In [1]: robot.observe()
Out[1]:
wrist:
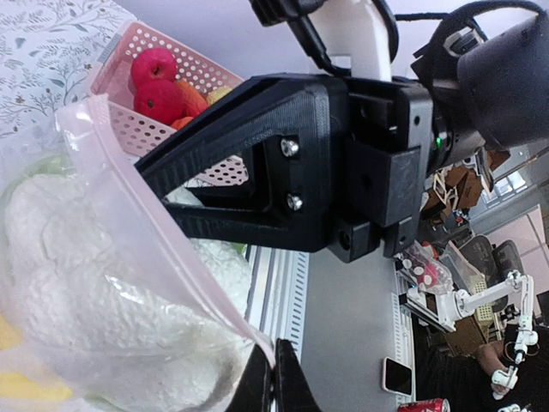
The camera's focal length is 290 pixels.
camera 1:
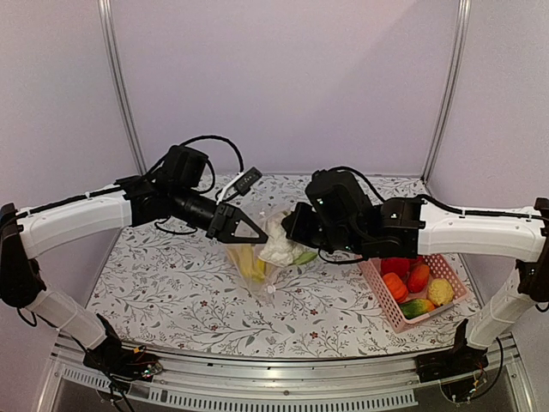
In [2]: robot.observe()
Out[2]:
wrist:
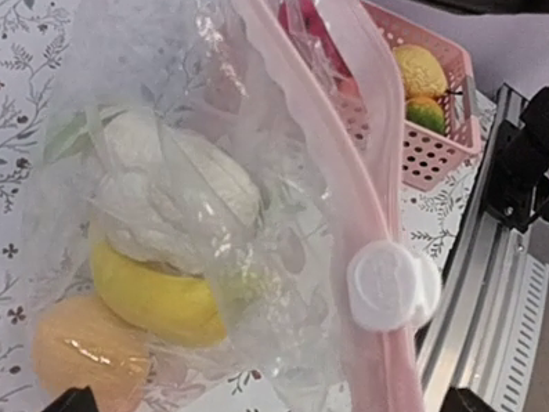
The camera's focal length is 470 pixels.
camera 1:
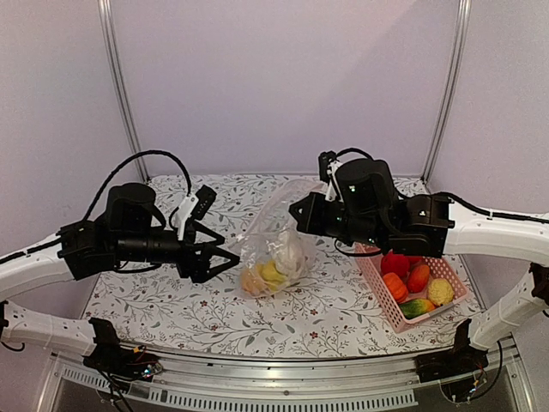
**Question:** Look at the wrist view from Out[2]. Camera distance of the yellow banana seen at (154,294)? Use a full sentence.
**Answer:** The yellow banana seen at (154,294) sits 240 mm from the camera.

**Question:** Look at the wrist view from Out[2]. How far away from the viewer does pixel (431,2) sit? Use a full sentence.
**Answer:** Pixel (431,2) is at a depth of 147 mm.

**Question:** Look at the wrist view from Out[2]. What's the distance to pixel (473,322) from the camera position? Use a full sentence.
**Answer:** The depth at pixel (473,322) is 422 mm.

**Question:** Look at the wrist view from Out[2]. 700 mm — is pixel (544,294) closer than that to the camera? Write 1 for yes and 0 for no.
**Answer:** 1

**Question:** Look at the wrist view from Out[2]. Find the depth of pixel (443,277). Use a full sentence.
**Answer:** Pixel (443,277) lies at roughly 445 mm from the camera.

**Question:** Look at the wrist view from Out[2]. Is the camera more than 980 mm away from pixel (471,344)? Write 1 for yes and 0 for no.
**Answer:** 0

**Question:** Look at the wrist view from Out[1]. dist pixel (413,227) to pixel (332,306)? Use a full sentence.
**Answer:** The segment joining pixel (413,227) and pixel (332,306) has a length of 462 mm.

